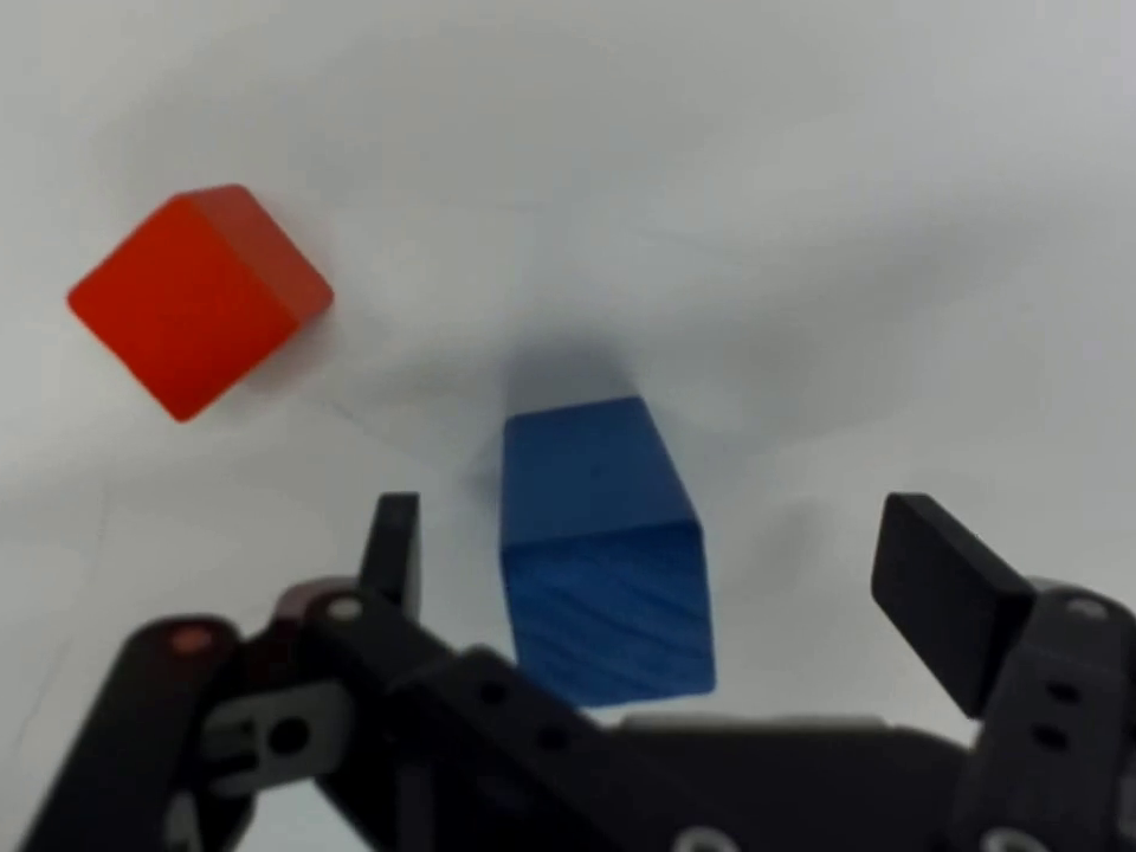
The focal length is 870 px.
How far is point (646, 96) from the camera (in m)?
0.158
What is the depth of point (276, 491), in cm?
18.7
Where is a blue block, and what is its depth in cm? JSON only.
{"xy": [607, 556], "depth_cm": 12.3}
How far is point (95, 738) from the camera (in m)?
0.091
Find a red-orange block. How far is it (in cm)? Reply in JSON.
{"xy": [192, 303], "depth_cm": 14.2}
